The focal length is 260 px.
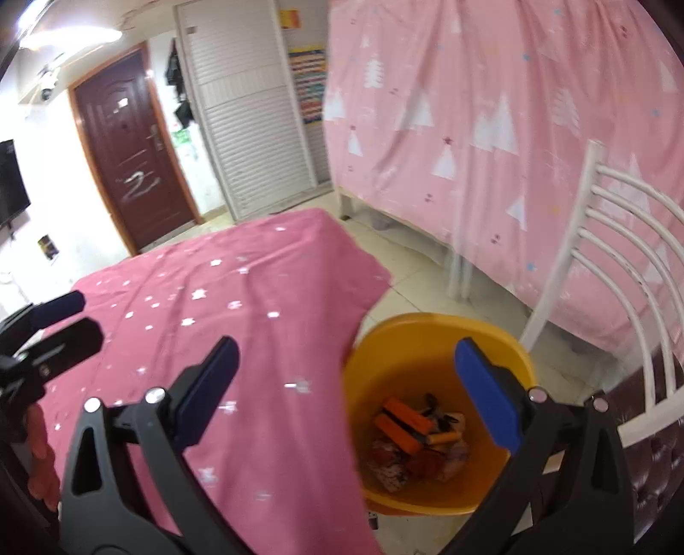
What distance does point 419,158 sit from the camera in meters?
1.033

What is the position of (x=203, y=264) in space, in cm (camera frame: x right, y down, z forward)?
(-16.7, -0.5, 27.4)

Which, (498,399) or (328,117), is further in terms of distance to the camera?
(328,117)

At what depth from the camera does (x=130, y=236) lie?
6.443ft

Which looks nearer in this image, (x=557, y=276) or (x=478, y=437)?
(x=478, y=437)

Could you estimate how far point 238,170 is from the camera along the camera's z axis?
178.7 cm

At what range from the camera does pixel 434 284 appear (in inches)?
48.15

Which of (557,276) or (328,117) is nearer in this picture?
(557,276)

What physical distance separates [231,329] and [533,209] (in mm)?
874

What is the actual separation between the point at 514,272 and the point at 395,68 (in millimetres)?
979

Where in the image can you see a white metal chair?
(616, 273)

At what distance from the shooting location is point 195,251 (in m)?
0.302

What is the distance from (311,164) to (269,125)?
492mm

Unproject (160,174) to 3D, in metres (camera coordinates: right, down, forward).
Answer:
(-1.770, -0.894, 1.916)

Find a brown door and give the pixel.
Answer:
(132, 149)

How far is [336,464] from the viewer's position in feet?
0.361

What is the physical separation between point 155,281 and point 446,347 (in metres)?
0.384

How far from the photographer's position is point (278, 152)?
188.9cm

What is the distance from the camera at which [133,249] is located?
200.9 cm

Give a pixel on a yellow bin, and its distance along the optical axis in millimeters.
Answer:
(432, 320), 302 millimeters
